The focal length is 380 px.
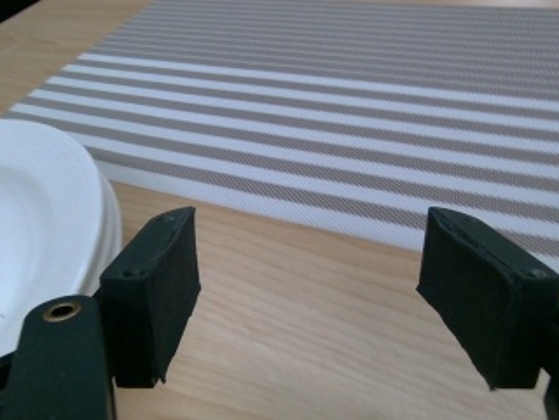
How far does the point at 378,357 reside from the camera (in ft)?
0.54

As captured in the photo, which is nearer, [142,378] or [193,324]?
[142,378]

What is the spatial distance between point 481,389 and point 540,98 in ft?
0.70

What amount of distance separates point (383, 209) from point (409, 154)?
0.05 meters

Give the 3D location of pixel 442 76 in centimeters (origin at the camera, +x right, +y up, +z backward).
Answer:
(12.7, 10.4, -29.5)

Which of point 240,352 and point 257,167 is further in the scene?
point 257,167

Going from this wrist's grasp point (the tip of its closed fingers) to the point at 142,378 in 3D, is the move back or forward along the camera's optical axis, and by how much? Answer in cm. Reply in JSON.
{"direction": "back", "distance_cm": 4.0}

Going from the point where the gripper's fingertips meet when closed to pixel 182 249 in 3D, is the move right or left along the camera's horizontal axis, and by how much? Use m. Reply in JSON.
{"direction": "left", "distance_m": 0.031}

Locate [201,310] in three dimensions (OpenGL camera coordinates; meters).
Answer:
(-0.039, -0.050, -0.190)

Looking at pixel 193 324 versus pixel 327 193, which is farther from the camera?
pixel 327 193

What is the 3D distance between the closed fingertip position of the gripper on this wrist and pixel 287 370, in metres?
0.08

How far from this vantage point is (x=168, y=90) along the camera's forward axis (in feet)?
1.07

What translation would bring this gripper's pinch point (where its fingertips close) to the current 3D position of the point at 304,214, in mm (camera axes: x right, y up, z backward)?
(6, 4, -110)

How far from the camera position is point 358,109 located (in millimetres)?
280

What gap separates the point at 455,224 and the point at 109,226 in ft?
0.48

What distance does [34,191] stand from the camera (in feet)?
0.64

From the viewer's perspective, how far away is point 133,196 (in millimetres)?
247

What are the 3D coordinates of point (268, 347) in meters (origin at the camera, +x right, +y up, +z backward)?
(-0.005, -0.063, -0.174)

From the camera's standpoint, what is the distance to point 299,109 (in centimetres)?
28.8

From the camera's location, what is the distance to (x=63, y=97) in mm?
341

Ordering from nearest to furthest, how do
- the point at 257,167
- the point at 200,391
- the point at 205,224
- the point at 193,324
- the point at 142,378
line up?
the point at 142,378 < the point at 200,391 < the point at 193,324 < the point at 205,224 < the point at 257,167

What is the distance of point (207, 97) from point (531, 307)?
11.36 inches

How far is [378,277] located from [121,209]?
0.16m

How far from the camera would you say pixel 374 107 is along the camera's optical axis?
0.915 feet

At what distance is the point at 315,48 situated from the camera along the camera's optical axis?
0.35 meters

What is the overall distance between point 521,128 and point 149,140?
258 mm

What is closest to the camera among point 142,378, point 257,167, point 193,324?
point 142,378
